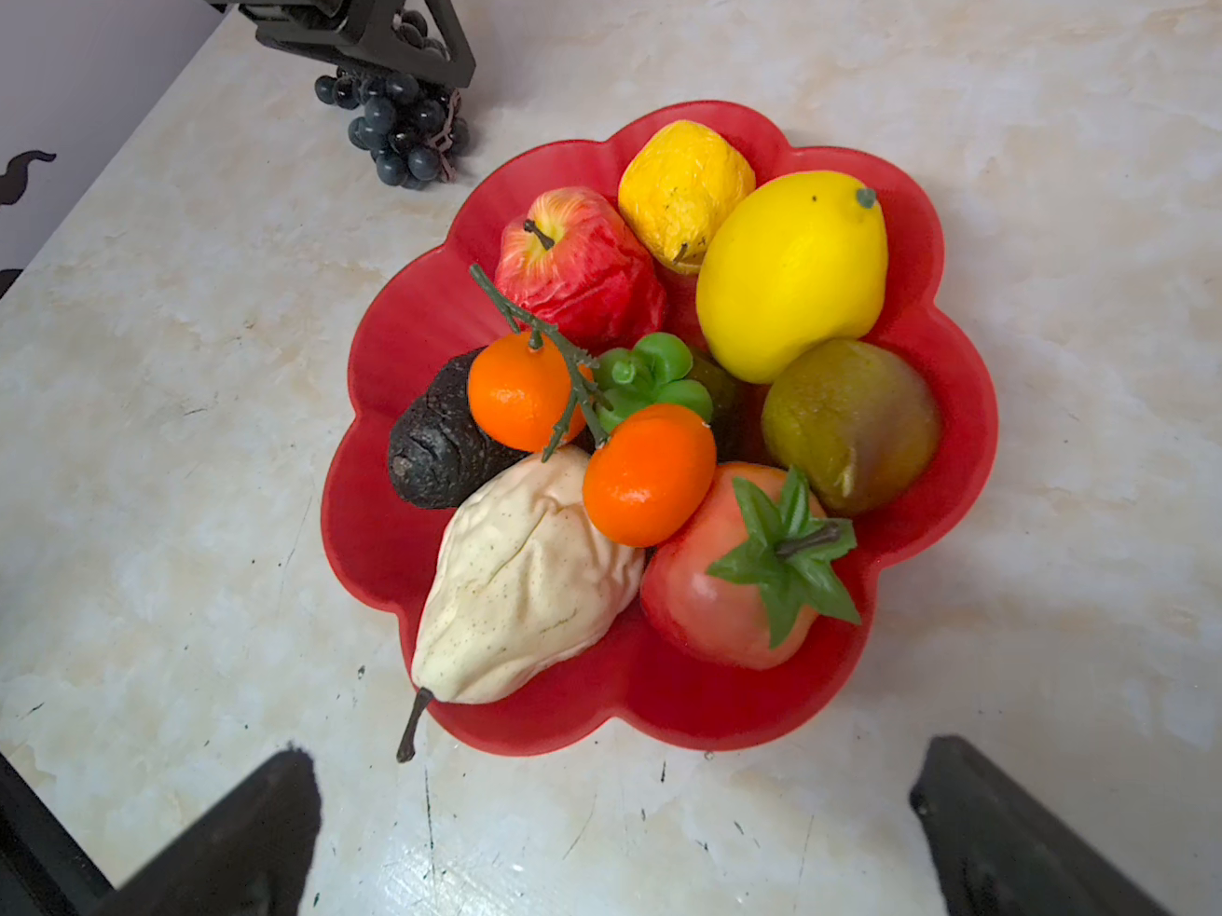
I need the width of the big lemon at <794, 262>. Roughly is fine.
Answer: 7 cm.
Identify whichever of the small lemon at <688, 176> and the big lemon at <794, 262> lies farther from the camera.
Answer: The small lemon.
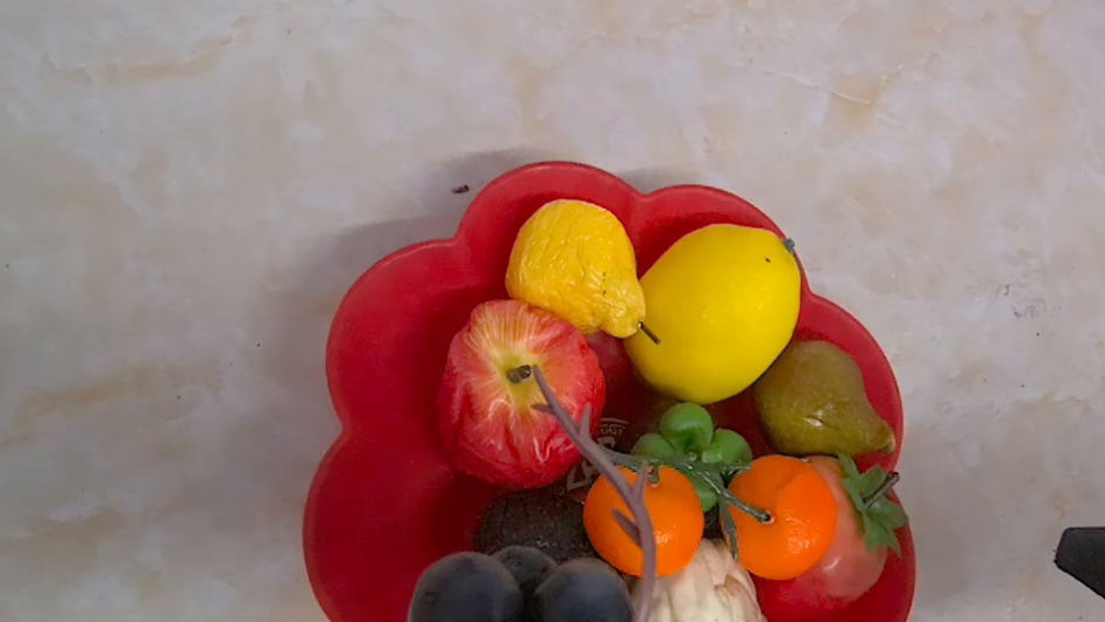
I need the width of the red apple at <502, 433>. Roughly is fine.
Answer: 6 cm.
